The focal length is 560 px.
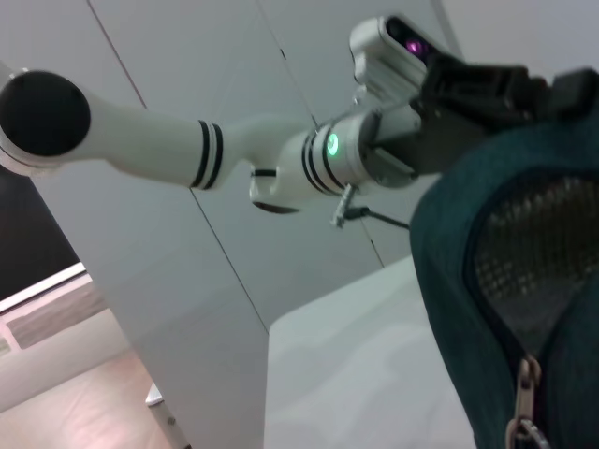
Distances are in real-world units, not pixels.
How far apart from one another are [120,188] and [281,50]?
0.484m

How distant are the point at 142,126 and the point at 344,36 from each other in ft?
2.802

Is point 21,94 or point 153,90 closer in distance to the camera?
point 21,94

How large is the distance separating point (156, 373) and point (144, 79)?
0.717 metres

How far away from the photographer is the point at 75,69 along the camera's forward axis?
4.095ft

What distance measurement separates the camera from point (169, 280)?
4.503ft

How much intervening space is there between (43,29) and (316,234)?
0.744 meters

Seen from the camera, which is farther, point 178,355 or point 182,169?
point 178,355

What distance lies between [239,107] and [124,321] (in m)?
0.595

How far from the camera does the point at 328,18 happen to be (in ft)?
4.008

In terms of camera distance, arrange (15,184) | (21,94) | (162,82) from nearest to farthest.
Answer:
(21,94) → (162,82) → (15,184)

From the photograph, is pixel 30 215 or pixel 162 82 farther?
pixel 30 215

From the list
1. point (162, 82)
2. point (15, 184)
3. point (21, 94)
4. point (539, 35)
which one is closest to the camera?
point (21, 94)

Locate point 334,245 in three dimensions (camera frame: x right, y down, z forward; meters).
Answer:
(0.068, 0.045, 1.336)

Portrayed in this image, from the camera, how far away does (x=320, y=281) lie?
53.46 inches

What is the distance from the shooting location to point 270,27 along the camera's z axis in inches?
48.29

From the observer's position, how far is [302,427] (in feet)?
1.372

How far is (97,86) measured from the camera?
125.8 cm

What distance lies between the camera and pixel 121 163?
18.60 inches

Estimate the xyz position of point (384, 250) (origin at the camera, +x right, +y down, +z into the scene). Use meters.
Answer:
(0.185, 0.056, 1.339)

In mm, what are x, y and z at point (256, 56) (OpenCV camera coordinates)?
(-107, -371, 1241)

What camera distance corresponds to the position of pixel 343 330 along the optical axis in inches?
21.72

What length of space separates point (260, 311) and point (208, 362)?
19.1 cm
